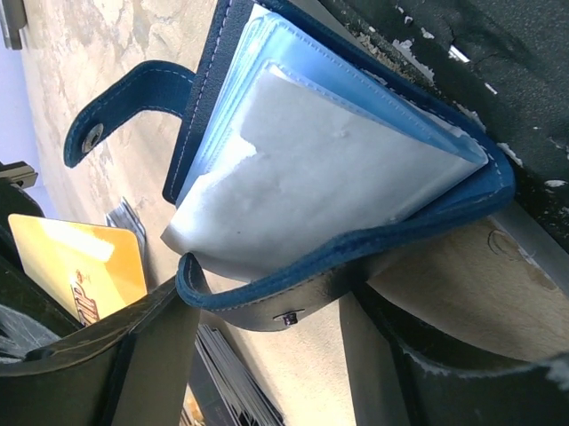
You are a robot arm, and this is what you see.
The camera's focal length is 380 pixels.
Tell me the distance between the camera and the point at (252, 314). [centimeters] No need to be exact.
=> 10 cm
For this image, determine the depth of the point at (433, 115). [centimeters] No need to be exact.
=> 9 cm
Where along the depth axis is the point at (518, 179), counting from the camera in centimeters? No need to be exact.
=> 9 cm
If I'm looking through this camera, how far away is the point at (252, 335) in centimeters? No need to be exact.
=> 24 cm
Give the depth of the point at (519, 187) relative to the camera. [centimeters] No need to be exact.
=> 10 cm
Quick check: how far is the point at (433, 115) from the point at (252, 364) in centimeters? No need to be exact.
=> 21 cm
